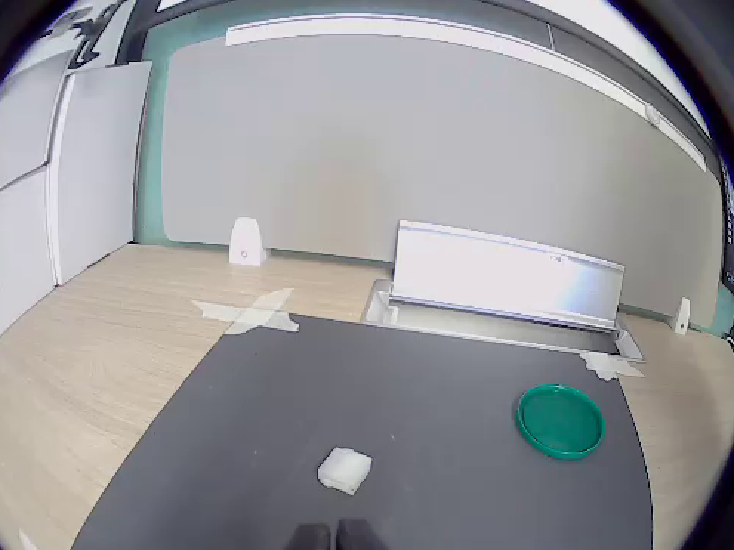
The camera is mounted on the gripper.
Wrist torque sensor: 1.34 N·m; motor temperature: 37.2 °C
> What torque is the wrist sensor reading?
1.34 N·m
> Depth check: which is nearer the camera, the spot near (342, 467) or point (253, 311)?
the spot near (342, 467)
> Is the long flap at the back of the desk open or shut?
The flap is standing open.
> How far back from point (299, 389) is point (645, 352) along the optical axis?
76 millimetres
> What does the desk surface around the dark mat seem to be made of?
Light wood or wood laminate
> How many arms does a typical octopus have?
Eight arms
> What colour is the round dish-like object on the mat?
The round object is green.
